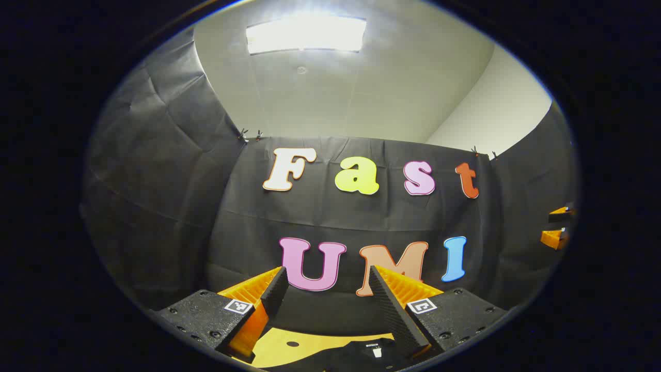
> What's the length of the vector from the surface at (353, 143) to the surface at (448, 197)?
0.596 m
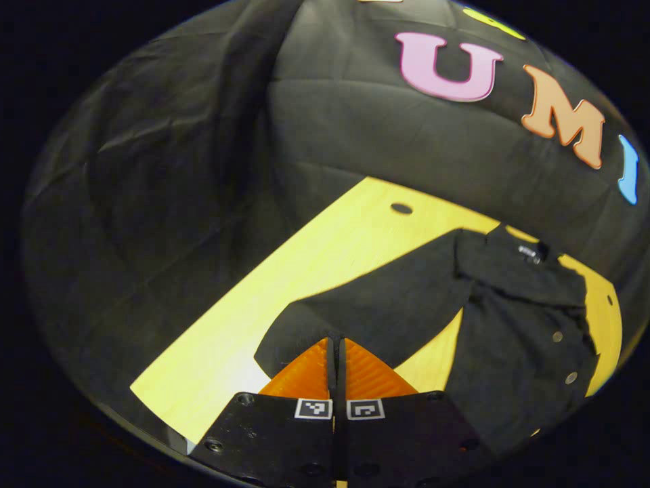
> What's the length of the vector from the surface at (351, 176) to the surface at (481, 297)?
0.517 m
